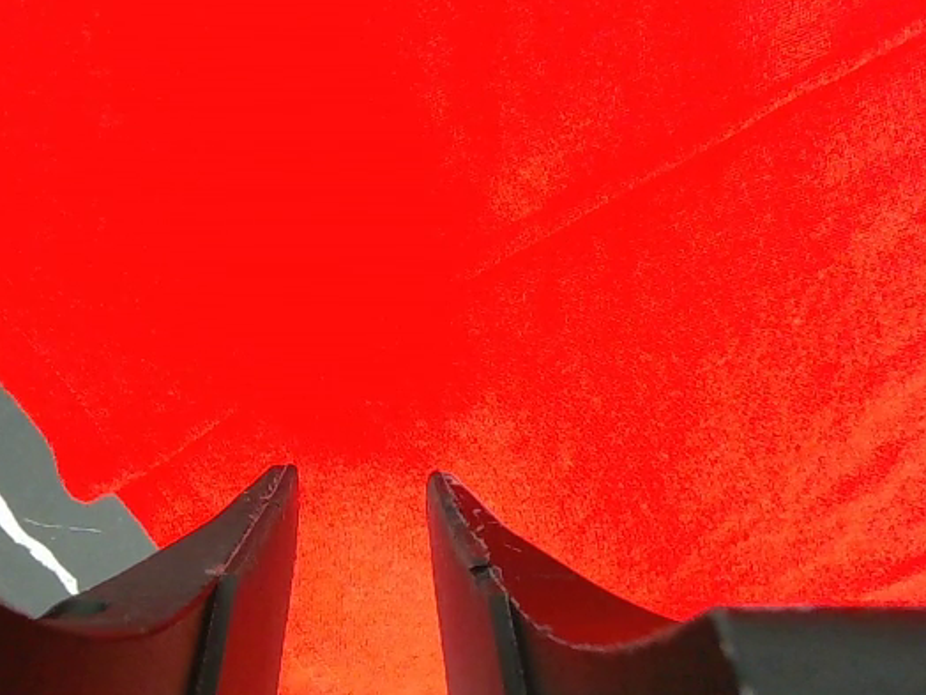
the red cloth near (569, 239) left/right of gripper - right
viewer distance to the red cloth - 148mm
